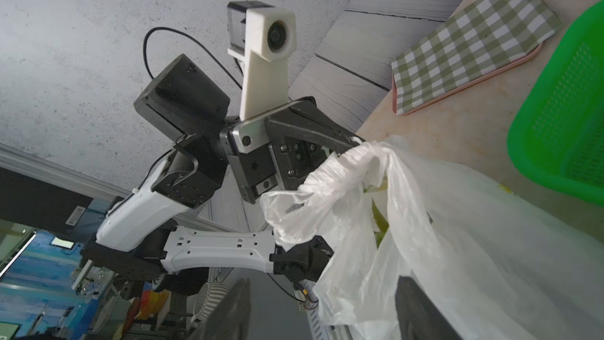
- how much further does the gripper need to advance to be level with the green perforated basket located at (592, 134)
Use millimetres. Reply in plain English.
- The green perforated basket located at (592, 134): 233 millimetres.
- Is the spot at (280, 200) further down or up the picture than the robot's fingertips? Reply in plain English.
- In the picture, the spot at (280, 200) appears further up.
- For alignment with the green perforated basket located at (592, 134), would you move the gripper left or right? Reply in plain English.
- Right!
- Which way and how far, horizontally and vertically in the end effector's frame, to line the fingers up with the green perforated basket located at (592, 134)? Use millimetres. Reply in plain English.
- It's 352 millimetres to the right and 43 millimetres down in the gripper's frame.
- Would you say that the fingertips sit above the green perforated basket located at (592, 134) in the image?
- No.
